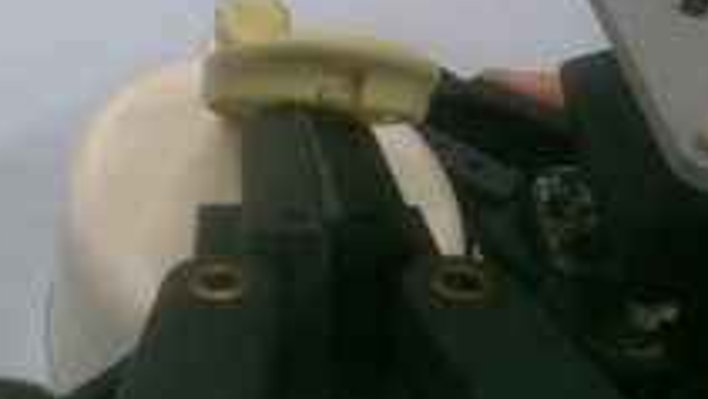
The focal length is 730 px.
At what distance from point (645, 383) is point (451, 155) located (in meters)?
0.071

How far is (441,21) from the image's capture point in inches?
15.19

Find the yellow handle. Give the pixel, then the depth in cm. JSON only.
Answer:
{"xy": [323, 75], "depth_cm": 9.8}

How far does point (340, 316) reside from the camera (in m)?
0.082

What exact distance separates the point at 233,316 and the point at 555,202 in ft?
0.383

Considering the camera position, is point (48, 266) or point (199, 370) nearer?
point (199, 370)

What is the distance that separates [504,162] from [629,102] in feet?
0.174

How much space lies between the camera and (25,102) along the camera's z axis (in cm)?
27.2

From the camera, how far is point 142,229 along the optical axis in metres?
0.109

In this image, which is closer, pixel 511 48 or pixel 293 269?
pixel 293 269

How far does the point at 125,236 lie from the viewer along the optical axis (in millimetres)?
107

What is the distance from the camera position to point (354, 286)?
81 mm

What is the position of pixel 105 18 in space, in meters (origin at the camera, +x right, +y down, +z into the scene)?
(-0.113, -0.082, 0.314)

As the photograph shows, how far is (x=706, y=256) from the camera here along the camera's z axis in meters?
0.129

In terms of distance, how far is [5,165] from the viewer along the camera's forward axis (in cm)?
25.2

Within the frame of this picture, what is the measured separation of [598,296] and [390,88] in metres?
0.075

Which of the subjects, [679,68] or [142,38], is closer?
[679,68]

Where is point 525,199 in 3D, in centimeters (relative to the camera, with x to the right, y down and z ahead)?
(3.8, -0.1, 17.7)
